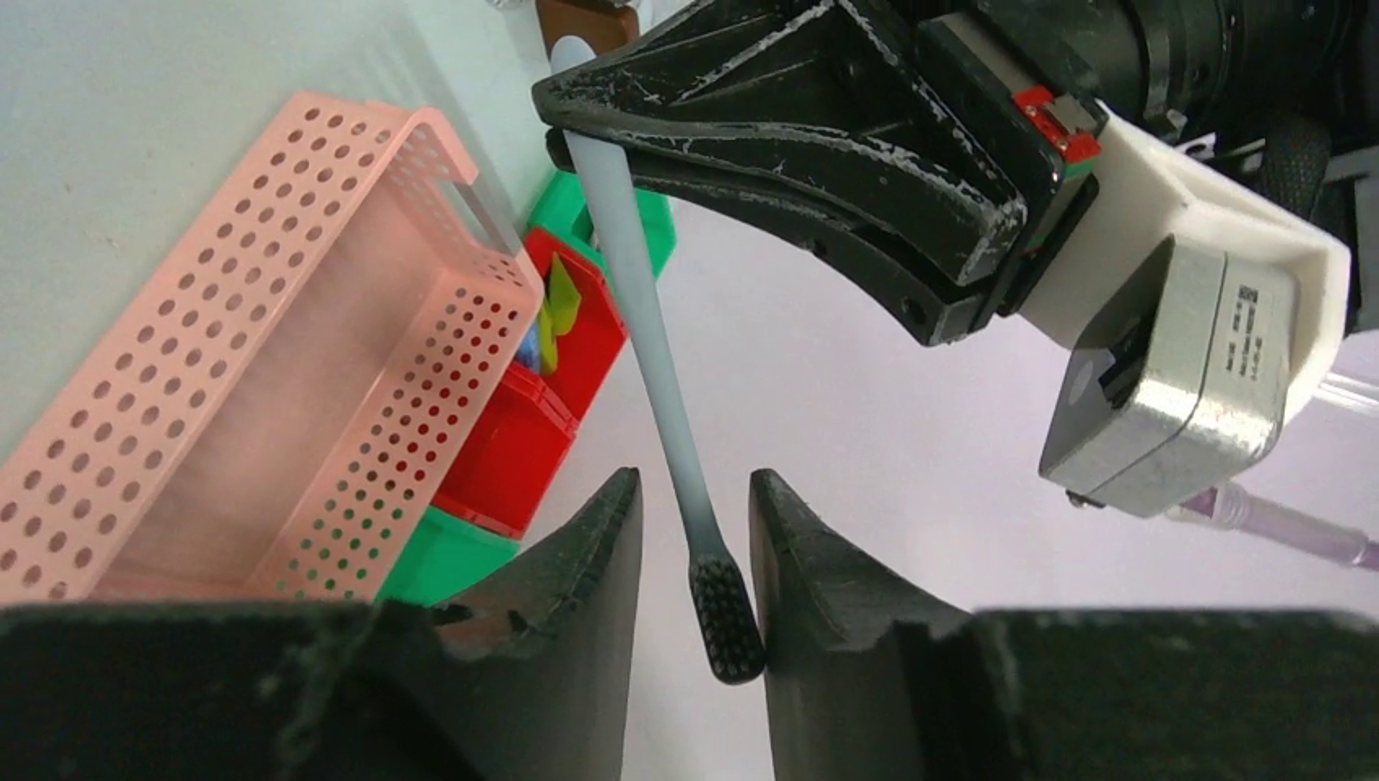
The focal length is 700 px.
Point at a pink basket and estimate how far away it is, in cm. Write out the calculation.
Position in the image: (231, 459)
Endpoints: (139, 294), (421, 515)
Span in pixels = √((421 − 139)² + (515 − 294)²) = 358 px
Real span ≈ 21.6 cm
Distance from the camera = focal length × real span / span in pixels = 700 × 21.6 / 358 = 42.2 cm
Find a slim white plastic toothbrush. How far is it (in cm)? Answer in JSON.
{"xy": [730, 633], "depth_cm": 12.6}
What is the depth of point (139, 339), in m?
0.317
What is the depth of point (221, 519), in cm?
42.2
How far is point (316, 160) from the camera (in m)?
0.338
